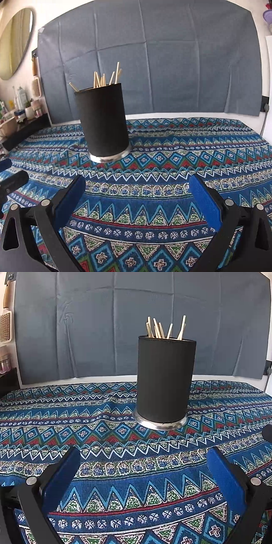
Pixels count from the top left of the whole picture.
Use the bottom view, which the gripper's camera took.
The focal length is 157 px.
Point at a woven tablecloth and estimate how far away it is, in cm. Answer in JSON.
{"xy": [118, 467], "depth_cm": 20.5}
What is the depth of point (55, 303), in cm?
38.1
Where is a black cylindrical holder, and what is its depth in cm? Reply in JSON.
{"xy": [165, 381], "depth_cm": 25.5}
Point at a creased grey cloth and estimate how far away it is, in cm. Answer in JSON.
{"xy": [138, 302], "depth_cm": 43.9}
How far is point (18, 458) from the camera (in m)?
0.18
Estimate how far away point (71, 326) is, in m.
0.43
